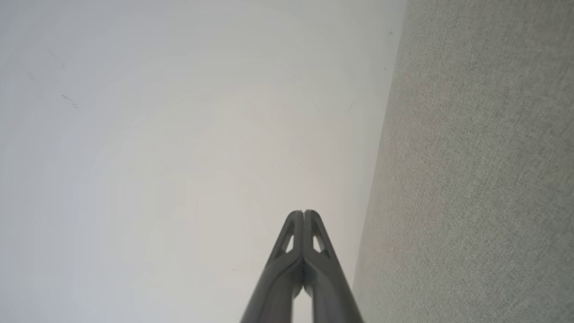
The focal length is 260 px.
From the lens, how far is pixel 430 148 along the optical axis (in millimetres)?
219

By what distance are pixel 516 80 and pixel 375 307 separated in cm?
30.9

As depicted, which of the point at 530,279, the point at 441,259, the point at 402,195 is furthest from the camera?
the point at 402,195

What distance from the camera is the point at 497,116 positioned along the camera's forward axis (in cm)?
15.1

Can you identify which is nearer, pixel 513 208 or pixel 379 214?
pixel 513 208

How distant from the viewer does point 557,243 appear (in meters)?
0.110

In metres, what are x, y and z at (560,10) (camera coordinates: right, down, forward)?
(0.127, -0.071, 0.116)

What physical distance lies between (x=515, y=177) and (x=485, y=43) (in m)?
0.086

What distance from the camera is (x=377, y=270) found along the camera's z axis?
0.334 metres

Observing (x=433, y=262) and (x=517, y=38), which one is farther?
(x=433, y=262)

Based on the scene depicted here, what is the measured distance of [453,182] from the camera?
187 millimetres

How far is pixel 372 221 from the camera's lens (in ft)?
1.194

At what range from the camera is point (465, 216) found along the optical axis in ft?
0.560

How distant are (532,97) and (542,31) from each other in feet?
0.104

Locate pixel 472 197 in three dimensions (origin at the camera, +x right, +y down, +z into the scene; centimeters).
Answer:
(12.3, 2.3, 16.5)

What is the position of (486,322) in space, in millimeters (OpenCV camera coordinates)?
(126, 101, 145)

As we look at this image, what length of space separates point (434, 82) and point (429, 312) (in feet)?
0.643

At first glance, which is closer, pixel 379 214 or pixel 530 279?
pixel 530 279

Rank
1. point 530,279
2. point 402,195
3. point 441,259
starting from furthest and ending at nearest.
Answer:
point 402,195 > point 441,259 > point 530,279

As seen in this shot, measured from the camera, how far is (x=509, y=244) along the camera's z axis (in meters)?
0.135

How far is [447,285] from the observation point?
0.604 ft

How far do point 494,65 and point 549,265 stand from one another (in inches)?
4.56

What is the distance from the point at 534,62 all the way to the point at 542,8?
0.025m
